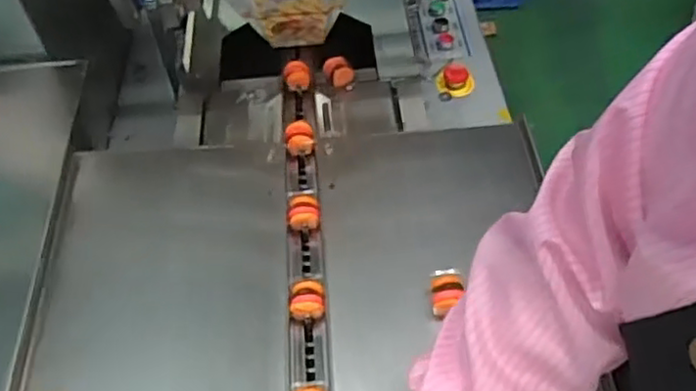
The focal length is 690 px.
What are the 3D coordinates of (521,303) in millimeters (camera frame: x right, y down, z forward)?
(101, 62, 404)

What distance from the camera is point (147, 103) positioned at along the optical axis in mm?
1072

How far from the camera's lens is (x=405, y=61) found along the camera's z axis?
1036mm

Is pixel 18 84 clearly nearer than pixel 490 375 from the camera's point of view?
No

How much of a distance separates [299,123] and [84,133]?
14.63 inches

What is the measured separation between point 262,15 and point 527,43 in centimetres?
146.5

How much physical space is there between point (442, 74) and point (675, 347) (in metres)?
0.801

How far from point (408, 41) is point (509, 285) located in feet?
2.316

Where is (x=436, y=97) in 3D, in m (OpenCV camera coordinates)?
(0.133, -0.149, 1.023)

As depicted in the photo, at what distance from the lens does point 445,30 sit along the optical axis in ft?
3.583

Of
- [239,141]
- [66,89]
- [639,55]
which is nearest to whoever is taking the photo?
[239,141]

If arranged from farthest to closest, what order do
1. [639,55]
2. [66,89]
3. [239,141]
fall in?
1. [639,55]
2. [66,89]
3. [239,141]

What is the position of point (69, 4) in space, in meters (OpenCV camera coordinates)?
(-0.359, -0.247, 0.871)

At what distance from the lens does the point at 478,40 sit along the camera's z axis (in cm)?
103.0

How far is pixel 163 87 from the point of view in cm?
108.0

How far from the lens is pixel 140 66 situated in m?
1.046

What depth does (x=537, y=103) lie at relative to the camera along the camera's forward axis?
2.055 meters

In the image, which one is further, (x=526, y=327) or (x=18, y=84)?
(x=18, y=84)

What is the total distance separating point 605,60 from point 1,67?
1.804 metres

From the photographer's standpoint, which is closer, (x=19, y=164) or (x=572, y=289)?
(x=572, y=289)

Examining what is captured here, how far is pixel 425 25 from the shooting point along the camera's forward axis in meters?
1.109

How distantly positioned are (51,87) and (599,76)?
171.1 cm

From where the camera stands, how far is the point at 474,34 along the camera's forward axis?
1030 mm
